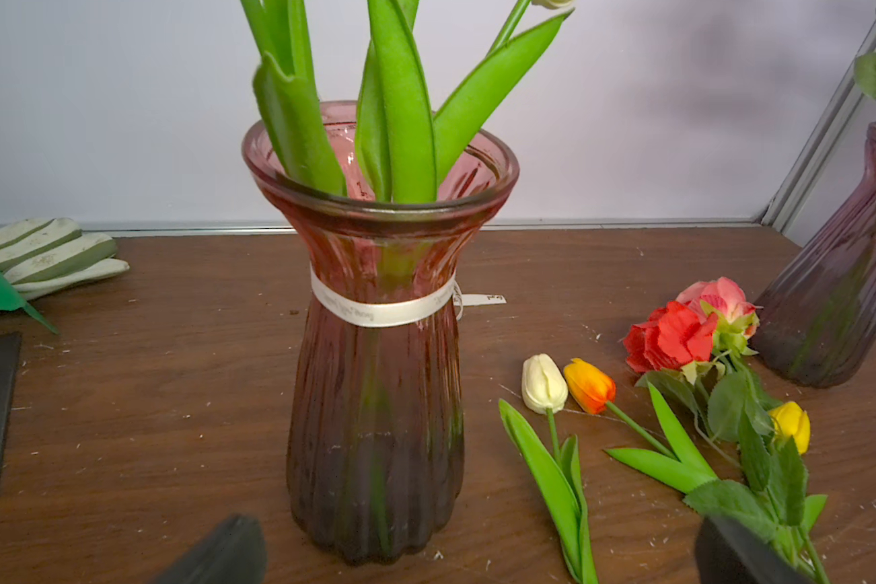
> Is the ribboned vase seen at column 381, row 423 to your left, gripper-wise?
Yep.
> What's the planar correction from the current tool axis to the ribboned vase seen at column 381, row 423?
Left 4.1 centimeters; down 6.1 centimeters.
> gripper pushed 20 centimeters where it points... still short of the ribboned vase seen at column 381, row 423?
Nope.
